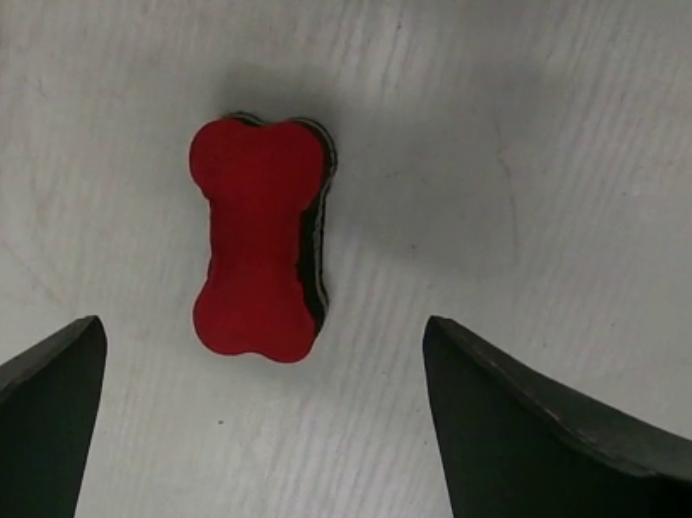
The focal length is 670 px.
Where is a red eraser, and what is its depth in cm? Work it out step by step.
Position in the image: (263, 174)
Endpoints: (251, 351), (264, 123)
Size in pixels = sqrt((264 - 251)^2 + (351 - 123)^2) = 228 px
Actual size ≈ 6.8 cm
Distance = focal length * actual size / size in pixels = 670 * 6.8 / 228 = 20.0 cm
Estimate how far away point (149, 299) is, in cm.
22.7
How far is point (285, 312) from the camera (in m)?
0.195
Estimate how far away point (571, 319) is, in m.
0.193
